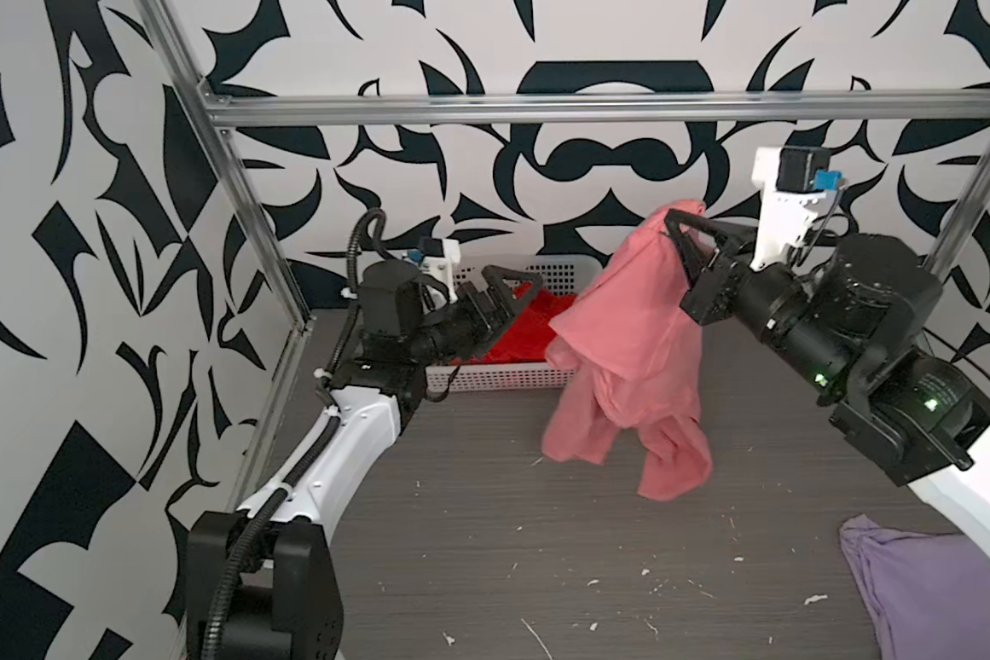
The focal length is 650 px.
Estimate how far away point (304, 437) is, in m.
0.55
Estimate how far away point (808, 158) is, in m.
0.46
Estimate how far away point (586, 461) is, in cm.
101.4
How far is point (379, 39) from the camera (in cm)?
89.9
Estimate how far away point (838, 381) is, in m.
0.47
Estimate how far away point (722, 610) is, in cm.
87.9
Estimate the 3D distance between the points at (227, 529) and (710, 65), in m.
0.84
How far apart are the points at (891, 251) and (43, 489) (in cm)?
83.2
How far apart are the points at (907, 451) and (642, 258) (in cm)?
28.3
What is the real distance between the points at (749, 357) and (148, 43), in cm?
103.6
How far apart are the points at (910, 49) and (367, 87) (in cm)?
77.3
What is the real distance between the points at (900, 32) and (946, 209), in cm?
34.4
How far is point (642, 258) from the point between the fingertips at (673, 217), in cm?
5.0
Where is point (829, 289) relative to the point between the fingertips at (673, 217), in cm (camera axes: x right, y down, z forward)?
8.5, 8.2, -13.8
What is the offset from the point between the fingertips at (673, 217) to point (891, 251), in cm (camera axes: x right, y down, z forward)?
11.8, 6.0, -15.5
